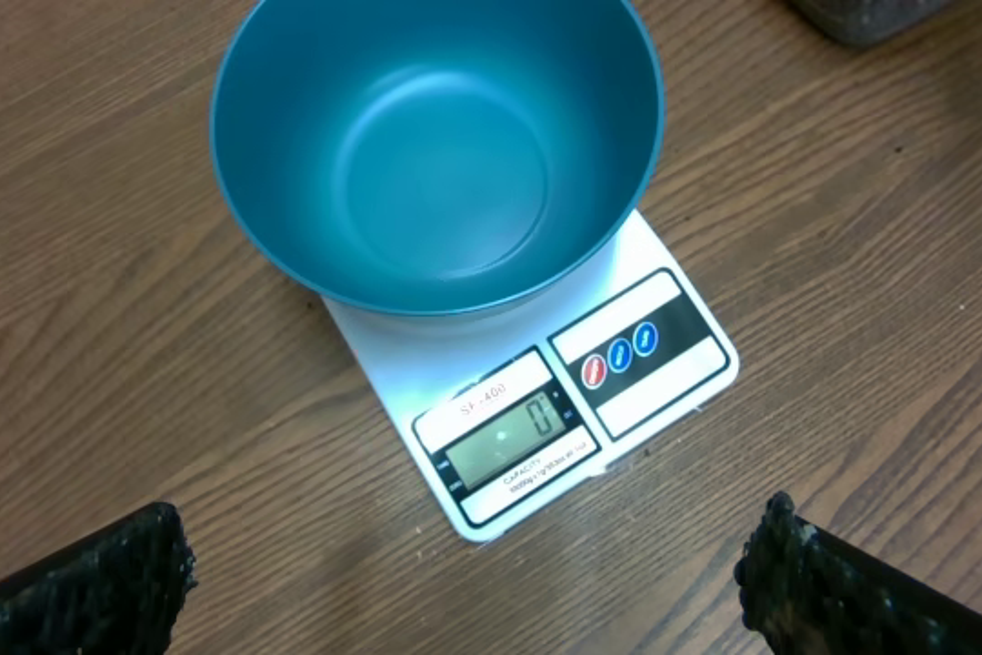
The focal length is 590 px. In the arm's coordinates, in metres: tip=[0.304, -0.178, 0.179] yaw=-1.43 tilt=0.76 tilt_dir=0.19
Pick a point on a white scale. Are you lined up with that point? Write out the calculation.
White scale: pixel (530, 390)
Going straight down, the gripper lands at: (490, 522)
Offset right in the image ~ 0.018 m
Offset up in the image ~ 0.057 m
Image right, in the arm's axes = (cos(yaw), sin(yaw)) = (cos(-1.43), sin(-1.43)) = (0.140, -0.990)
Image up, in the arm's axes = (-sin(yaw), cos(yaw)) = (0.990, 0.140)
Move = offset right * image right + offset up * image up = 0.018 * (0.140, -0.990) + 0.057 * (0.990, 0.140) = (0.059, -0.010) m
Target = tip + move = (0.304, -0.178) + (0.059, -0.010) = (0.363, -0.188) m
Distance to move = sqrt(0.059**2 + (-0.010)**2) = 0.060 m
Lined up (within 0.02 m)? 0.060 >= 0.02, so no
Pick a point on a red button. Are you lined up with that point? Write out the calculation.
Red button: pixel (593, 372)
Going straight down, the gripper lands at: (490, 522)
Offset right in the image ~ 0.047 m
Offset up in the image ~ 0.066 m
Image right, in the arm's axes = (cos(yaw), sin(yaw)) = (cos(-1.43), sin(-1.43)) = (0.140, -0.990)
Image up, in the arm's axes = (-sin(yaw), cos(yaw)) = (0.990, 0.140)
Move = offset right * image right + offset up * image up = 0.047 * (0.140, -0.990) + 0.066 * (0.990, 0.140) = (0.072, -0.037) m
Target = tip + move = (0.304, -0.178) + (0.072, -0.037) = (0.376, -0.215) m
Distance to move = sqrt(0.072**2 + (-0.037)**2) = 0.081 m
Lined up (within 0.02 m)? 0.081 >= 0.02, so no
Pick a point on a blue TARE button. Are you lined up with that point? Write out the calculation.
Blue TARE button: pixel (646, 337)
Going straight down, the gripper lands at: (490, 522)
Offset right in the image ~ 0.072 m
Offset up in the image ~ 0.083 m
Image right, in the arm's axes = (cos(yaw), sin(yaw)) = (cos(-1.43), sin(-1.43)) = (0.140, -0.990)
Image up, in the arm's axes = (-sin(yaw), cos(yaw)) = (0.990, 0.140)
Move = offset right * image right + offset up * image up = 0.072 * (0.140, -0.990) + 0.083 * (0.990, 0.140) = (0.092, -0.060) m
Target = tip + move = (0.304, -0.178) + (0.092, -0.060) = (0.396, -0.238) m
Distance to move = sqrt(0.092**2 + (-0.060)**2) = 0.110 m
Lined up (within 0.02 m)? 0.110 >= 0.02, so no
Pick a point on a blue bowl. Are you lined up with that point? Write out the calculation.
Blue bowl: pixel (435, 128)
Going straight down, the gripper lands at: (490, 522)
Offset right in the image ~ -0.027 m
Offset up in the image ~ 0.180 m
Image right, in the arm's axes = (cos(yaw), sin(yaw)) = (cos(-1.43), sin(-1.43)) = (0.140, -0.990)
Image up, in the arm's axes = (-sin(yaw), cos(yaw)) = (0.990, 0.140)
Move = offset right * image right + offset up * image up = -0.027 * (0.140, -0.990) + 0.180 * (0.990, 0.140) = (0.174, 0.052) m
Target = tip + move = (0.304, -0.178) + (0.174, 0.052) = (0.478, -0.126) m
Distance to move = sqrt(0.174**2 + 0.052**2) = 0.182 m
Lined up (within 0.02 m)? 0.182 >= 0.02, so no
